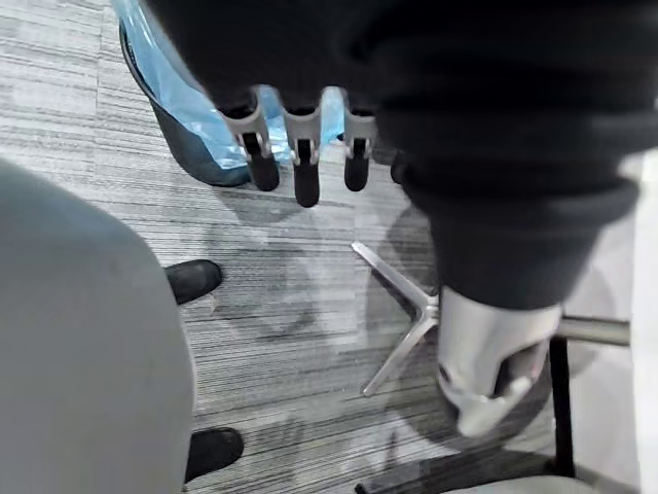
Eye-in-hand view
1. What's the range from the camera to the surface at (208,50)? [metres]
0.063 metres.
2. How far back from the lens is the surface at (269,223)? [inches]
23.8 inches.
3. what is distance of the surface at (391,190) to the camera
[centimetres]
73.2 centimetres.
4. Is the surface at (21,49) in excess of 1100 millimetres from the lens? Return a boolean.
False
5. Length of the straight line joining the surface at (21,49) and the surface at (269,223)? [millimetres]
458 millimetres.
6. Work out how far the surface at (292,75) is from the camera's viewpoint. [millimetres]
64 millimetres.
